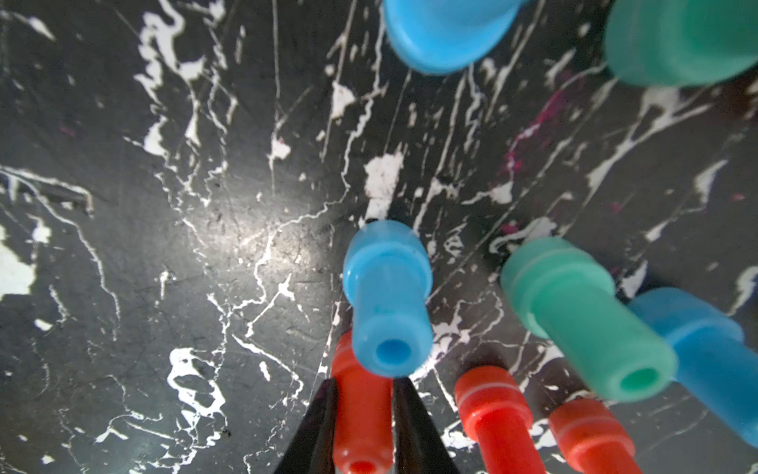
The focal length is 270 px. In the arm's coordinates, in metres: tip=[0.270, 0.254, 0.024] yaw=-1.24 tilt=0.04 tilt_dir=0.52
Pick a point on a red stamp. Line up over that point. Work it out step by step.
Red stamp: at (360, 423)
Going straight down, the gripper lands at: (369, 391)
Offset right in the picture ~ -0.002 m
Offset up in the picture ~ 0.008 m, ignoring height (the point only appears below the landing spot because of the viewpoint)
Picture right, in the arm's axes = (cos(yaw), sin(yaw)) = (cos(-1.24), sin(-1.24)) = (0.325, -0.946)
Picture up, in the arm's axes = (-sin(yaw), cos(yaw)) = (0.946, 0.325)
Move = offset right * picture right + offset up * picture up = -0.002 * (0.325, -0.946) + 0.008 * (0.946, 0.325) = (0.007, 0.004) m
New position = tip + move = (0.270, 0.254) + (0.007, 0.004) = (0.277, 0.258) m
Distance to move = sqrt(0.007**2 + 0.004**2) = 0.008 m
Lined up already (within 0.02 m)? 0.008 < 0.02, so yes
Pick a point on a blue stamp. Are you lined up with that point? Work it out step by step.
Blue stamp: at (388, 295)
Going straight down, the gripper lands at: (369, 391)
Offset right in the picture ~ 0.005 m
Offset up in the picture ~ 0.050 m
Picture right, in the arm's axes = (cos(yaw), sin(yaw)) = (cos(-1.24), sin(-1.24)) = (0.325, -0.946)
Picture up, in the arm's axes = (-sin(yaw), cos(yaw)) = (0.946, 0.325)
Move = offset right * picture right + offset up * picture up = 0.005 * (0.325, -0.946) + 0.050 * (0.946, 0.325) = (0.049, 0.012) m
New position = tip + move = (0.270, 0.254) + (0.049, 0.012) = (0.319, 0.266) m
Distance to move = sqrt(0.049**2 + 0.012**2) = 0.050 m
Lined up (within 0.02 m)? 0.050 >= 0.02, so no
